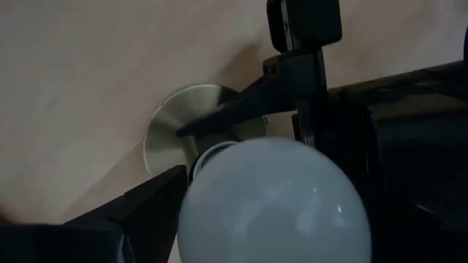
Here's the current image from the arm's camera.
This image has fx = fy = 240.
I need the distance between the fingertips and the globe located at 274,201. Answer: Roughly 4.6 centimetres.
